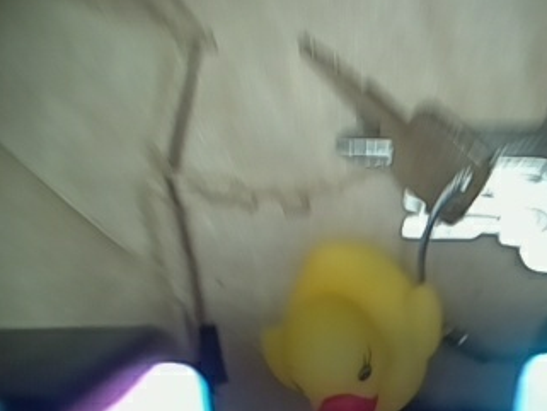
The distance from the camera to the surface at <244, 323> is 12 centimetres.
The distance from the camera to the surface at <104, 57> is 13 centimetres.
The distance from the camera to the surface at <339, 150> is 12 centimetres.
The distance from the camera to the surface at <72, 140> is 13 centimetres.
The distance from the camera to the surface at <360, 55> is 12 centimetres.
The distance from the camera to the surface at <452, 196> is 12 centimetres.
